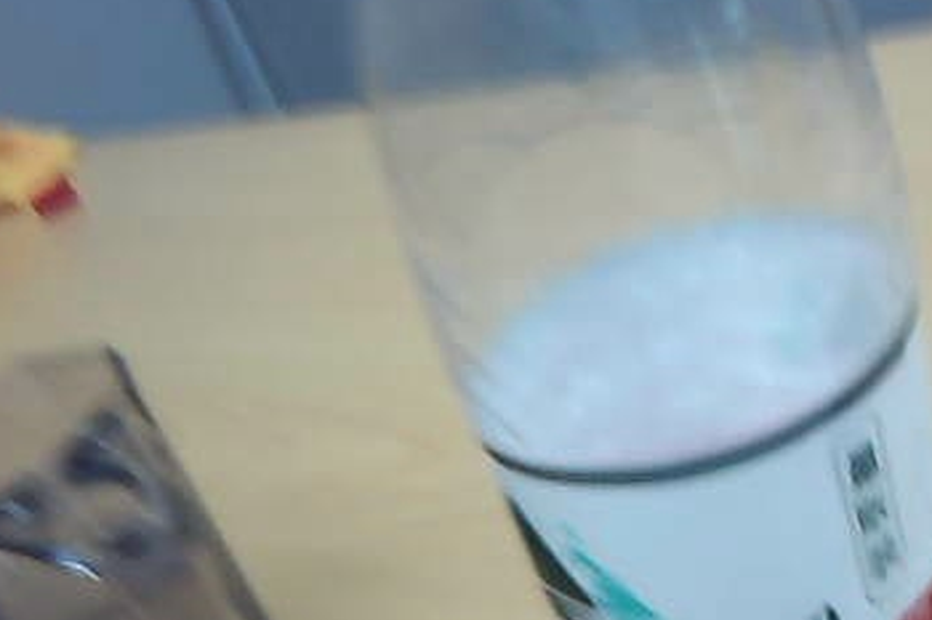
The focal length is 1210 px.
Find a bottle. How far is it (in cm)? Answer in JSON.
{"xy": [746, 270], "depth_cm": 13.4}
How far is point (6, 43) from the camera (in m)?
2.226
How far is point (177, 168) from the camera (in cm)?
89.4
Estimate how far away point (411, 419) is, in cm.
45.4
